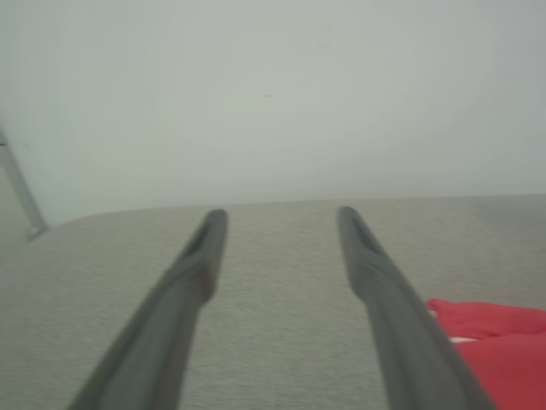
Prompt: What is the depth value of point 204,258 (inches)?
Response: 3.1

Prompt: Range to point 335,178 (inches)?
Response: 25.6

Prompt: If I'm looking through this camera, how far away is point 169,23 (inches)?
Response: 19.8

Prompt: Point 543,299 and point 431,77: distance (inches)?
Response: 18.2

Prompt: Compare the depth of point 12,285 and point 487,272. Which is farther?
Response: point 12,285

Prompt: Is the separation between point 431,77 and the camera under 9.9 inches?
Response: Nope

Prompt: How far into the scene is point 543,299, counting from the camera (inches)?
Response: 10.3

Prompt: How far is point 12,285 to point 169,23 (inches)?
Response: 18.4

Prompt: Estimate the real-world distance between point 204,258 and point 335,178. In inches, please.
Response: 23.6

